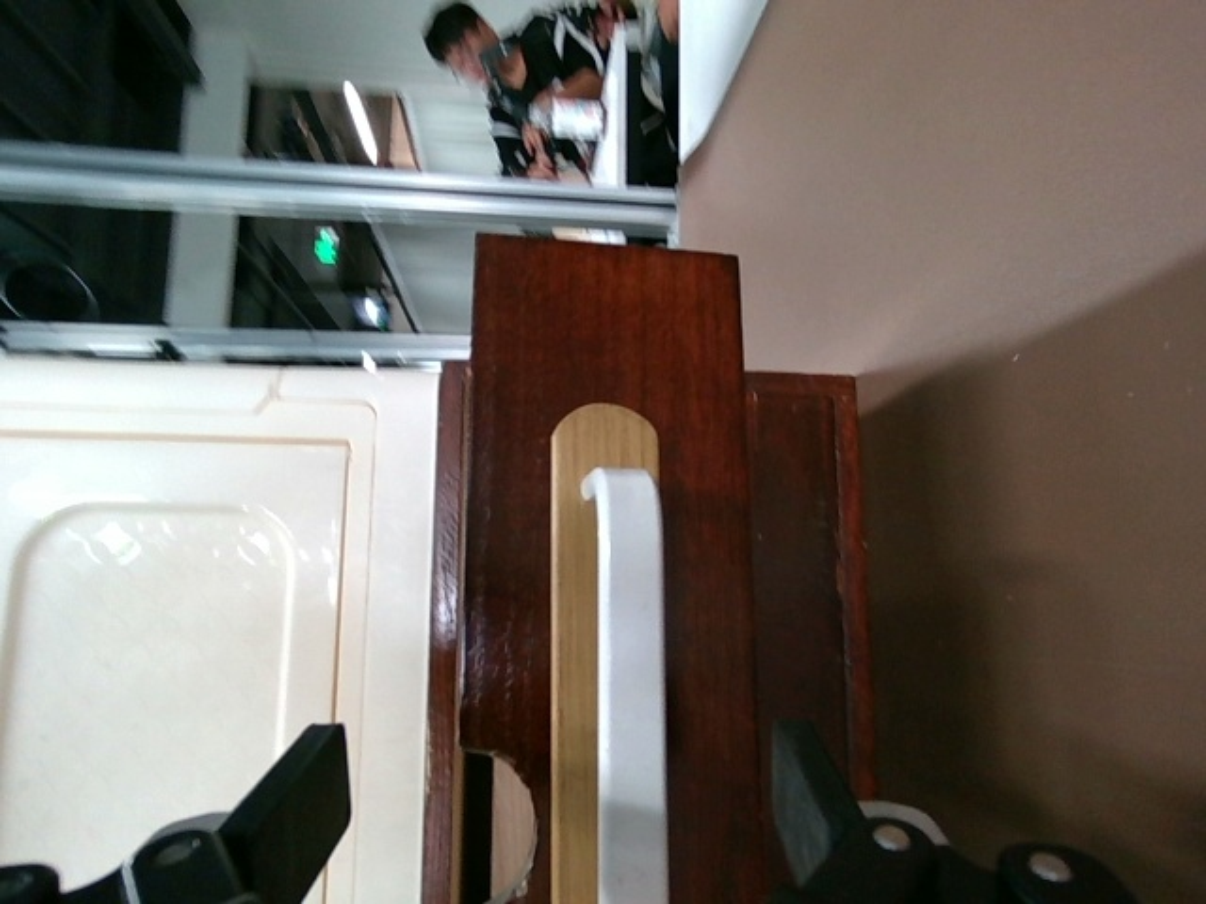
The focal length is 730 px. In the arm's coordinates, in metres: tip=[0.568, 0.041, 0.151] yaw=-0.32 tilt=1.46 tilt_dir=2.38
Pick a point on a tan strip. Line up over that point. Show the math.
Tan strip: pixel (579, 622)
Spot straight below the gripper: (1167, 683)
Error right in the picture ≈ -0.017 m
Error up in the picture ≈ 0.017 m
Picture right, in the arm's axes = (cos(yaw), sin(yaw)) = (cos(-0.32), sin(-0.32)) = (0.949, -0.315)
Picture up, in the arm's axes = (-sin(yaw), cos(yaw)) = (0.315, 0.949)
Move = error right × picture right + error up × picture up = -0.017 × (0.949, -0.315) + 0.017 × (0.315, 0.949) = (-0.011, 0.021) m
Goal = tip + move = (0.568, 0.041) + (-0.011, 0.021) = (0.557, 0.062) m
Distance to move = √((-0.011)² + 0.021²) = 0.024 m
Already lined up (within 0.02 m)? 0.024 ≥ 0.02, so no
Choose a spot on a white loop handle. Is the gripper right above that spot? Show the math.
White loop handle: pixel (626, 697)
Spot straight below the gripper: (1167, 683)
Error right in the picture ≈ 0.009 m, after correcting for the viewing angle (in raw pixels, the point is left of the landing spot)
Error up in the picture ≈ 0.000 m
Picture right, in the arm's axes = (cos(yaw), sin(yaw)) = (cos(-0.32), sin(-0.32)) = (0.949, -0.315)
Picture up, in the arm's axes = (-sin(yaw), cos(yaw)) = (0.315, 0.949)
Move = error right × picture right + error up × picture up = 0.009 × (0.949, -0.315) + 0.000 × (0.315, 0.949) = (0.009, -0.003) m
Goal = tip + move = (0.568, 0.041) + (0.009, -0.003) = (0.577, 0.038) m
Distance to move = √(0.009² + (-0.003)²) = 0.009 m
Lined up (within 0.02 m)? 0.009 < 0.02, so yes
